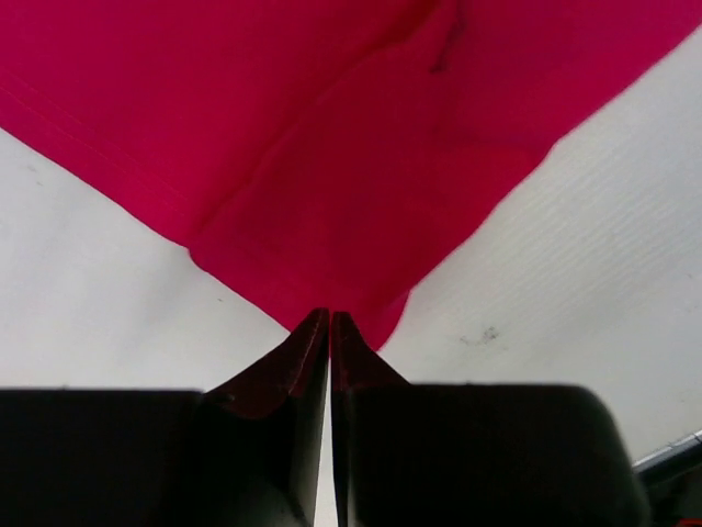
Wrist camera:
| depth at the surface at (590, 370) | 20.4 cm. |
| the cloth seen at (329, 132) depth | 13.8 cm. |
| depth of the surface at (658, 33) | 11.7 cm. |
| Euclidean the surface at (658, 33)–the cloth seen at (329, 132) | 9.6 cm. |
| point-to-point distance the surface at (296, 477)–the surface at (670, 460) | 27.1 cm. |
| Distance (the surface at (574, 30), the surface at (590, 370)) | 15.4 cm. |
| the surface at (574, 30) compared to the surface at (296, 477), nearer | The surface at (296, 477). |
